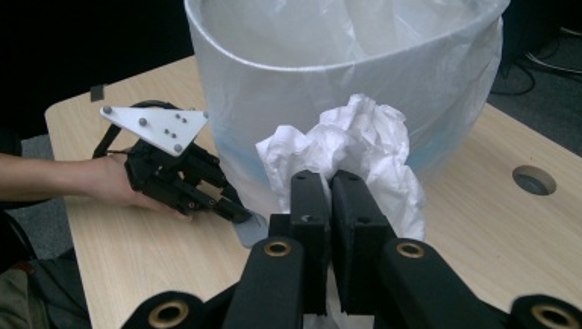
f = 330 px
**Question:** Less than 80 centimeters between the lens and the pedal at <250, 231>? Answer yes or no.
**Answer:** Yes

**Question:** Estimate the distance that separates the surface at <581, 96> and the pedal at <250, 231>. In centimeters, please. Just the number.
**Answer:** 192

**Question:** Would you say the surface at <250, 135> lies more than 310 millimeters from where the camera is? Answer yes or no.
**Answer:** No

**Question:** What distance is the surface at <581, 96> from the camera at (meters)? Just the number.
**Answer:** 1.58

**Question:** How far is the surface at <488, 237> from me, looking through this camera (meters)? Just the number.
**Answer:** 0.36

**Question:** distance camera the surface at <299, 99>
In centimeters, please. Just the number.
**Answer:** 18

